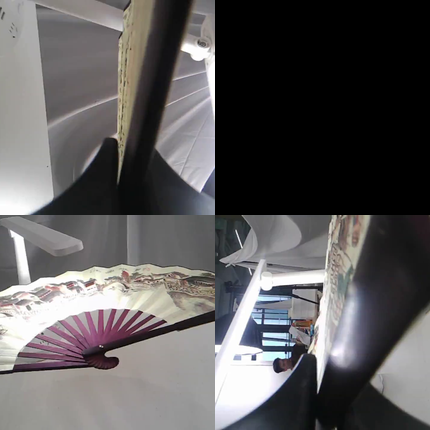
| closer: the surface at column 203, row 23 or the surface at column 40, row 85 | The surface at column 203, row 23. |
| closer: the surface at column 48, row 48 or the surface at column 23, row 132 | The surface at column 23, row 132. |
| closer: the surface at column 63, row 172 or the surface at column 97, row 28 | The surface at column 97, row 28. |
